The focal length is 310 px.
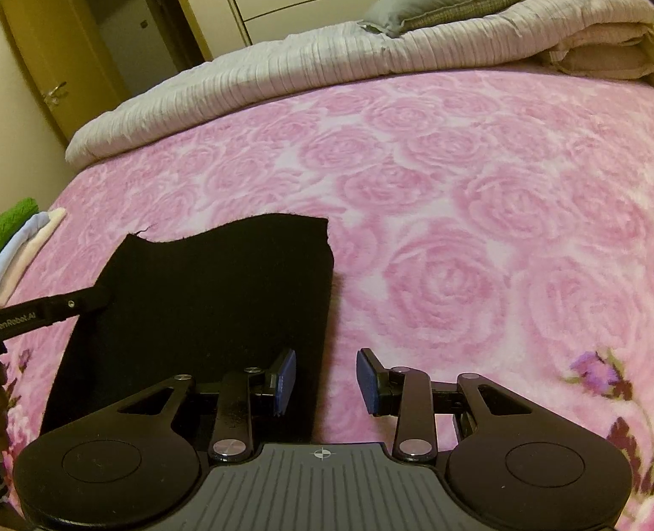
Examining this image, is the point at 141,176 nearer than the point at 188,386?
No

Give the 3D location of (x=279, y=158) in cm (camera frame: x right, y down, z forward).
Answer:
(-6.8, -15.4, 42.5)

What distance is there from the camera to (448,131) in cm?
36.3

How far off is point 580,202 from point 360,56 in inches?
20.25

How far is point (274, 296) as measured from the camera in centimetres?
20.7

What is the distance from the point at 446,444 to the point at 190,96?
789mm

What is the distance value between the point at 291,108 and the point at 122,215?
38.1 cm

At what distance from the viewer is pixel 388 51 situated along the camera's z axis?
52.1cm

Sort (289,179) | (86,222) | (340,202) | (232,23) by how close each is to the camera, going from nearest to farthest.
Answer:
(340,202) → (289,179) → (86,222) → (232,23)

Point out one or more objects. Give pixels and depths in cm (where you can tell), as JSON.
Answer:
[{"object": "pink rose-patterned blanket", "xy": [470, 207], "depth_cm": 25.2}, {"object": "black garment", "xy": [221, 292]}, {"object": "door", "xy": [51, 63]}]

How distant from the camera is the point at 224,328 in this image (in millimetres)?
186

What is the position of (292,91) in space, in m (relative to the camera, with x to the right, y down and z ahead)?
(-0.074, -0.383, 0.605)

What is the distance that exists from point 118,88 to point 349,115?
2042 mm

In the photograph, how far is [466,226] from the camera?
237mm

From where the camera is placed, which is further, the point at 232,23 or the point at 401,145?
the point at 232,23

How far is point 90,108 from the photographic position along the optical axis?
1.318m

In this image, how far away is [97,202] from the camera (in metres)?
0.562

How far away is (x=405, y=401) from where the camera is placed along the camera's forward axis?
2.93 inches
